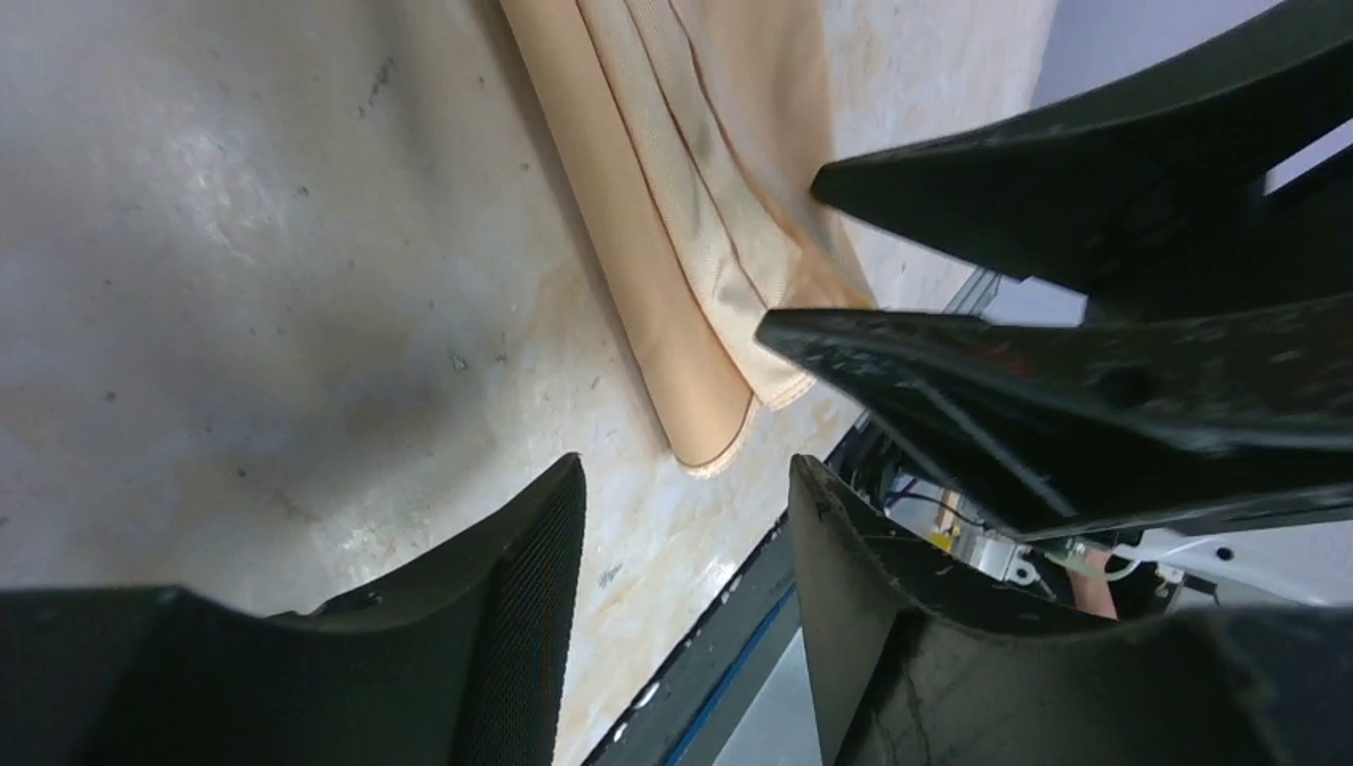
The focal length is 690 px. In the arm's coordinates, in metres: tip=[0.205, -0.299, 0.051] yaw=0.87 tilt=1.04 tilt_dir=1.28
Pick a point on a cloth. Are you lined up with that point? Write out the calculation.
Cloth: pixel (678, 83)
Going straight down, the gripper lands at: (551, 418)
Error right in the picture ~ 0.032 m
Error up in the picture ~ 0.074 m
Picture right, in the arm's axes = (cos(yaw), sin(yaw)) = (cos(0.87), sin(0.87)) = (0.645, 0.764)
Picture up, in the arm's axes = (-sin(yaw), cos(yaw)) = (-0.764, 0.645)
Move = error right * picture right + error up * picture up = 0.032 * (0.645, 0.764) + 0.074 * (-0.764, 0.645) = (-0.036, 0.072) m
Goal = tip + move = (0.205, -0.299) + (-0.036, 0.072) = (0.169, -0.227) m
Distance to move = sqrt((-0.036)**2 + 0.072**2) = 0.080 m
Lined up (within 0.02 m)? 0.080 >= 0.02, so no
